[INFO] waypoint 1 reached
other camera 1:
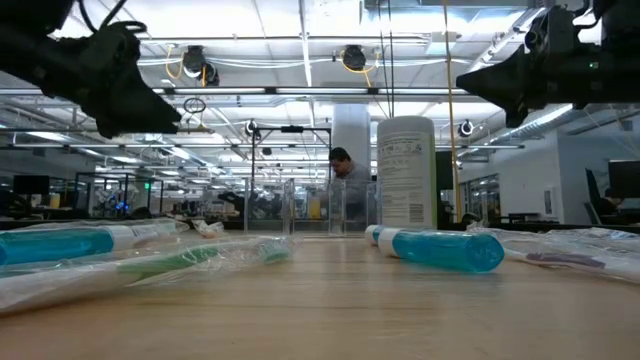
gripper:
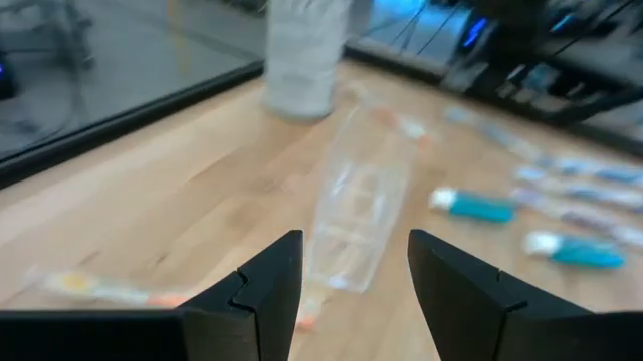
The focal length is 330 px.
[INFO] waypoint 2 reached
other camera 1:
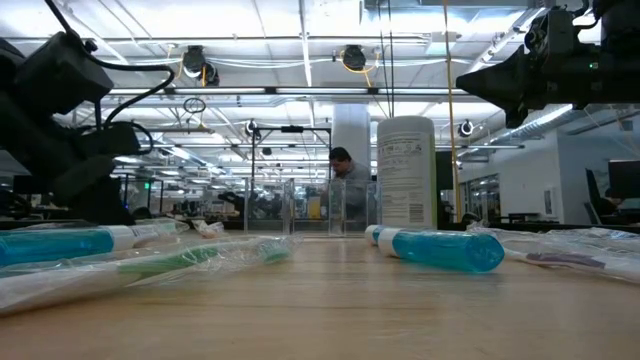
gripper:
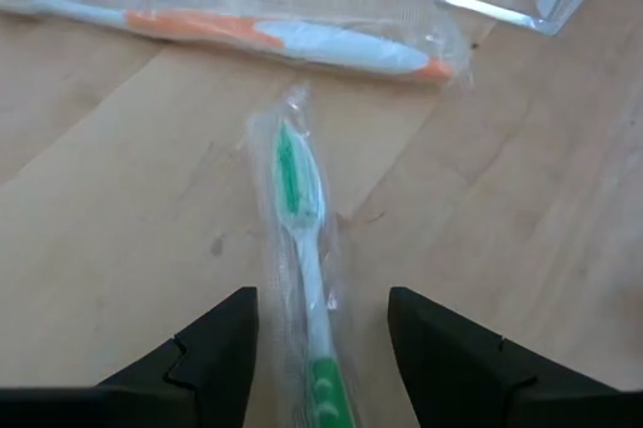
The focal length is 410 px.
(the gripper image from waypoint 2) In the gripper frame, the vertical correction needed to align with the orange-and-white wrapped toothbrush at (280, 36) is 6.9 centimetres up.
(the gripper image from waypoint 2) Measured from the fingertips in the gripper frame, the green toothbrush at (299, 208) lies 0.6 centimetres left, 2.4 centimetres up and 0.7 centimetres forward.
